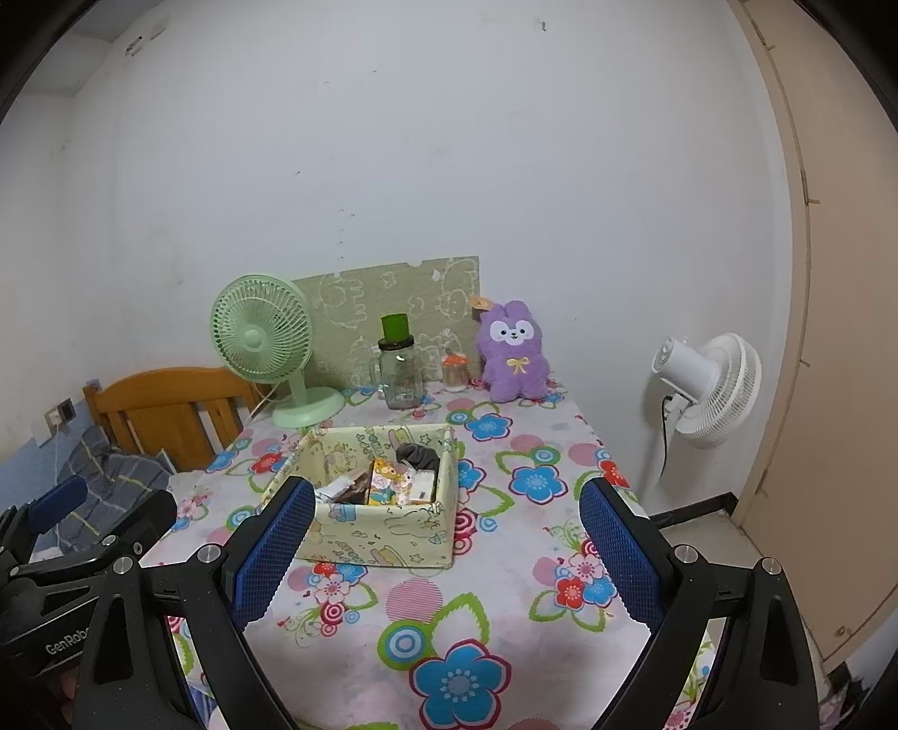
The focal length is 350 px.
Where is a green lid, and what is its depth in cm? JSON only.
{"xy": [394, 323], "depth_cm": 64.6}
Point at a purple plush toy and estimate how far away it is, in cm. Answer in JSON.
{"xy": [509, 338], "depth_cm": 68.5}
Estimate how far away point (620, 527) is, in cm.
8.2
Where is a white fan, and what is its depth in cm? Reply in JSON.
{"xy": [715, 378], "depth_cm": 60.8}
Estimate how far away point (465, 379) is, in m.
0.756
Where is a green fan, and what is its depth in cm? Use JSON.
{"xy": [260, 315], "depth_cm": 53.7}
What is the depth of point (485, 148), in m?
0.621
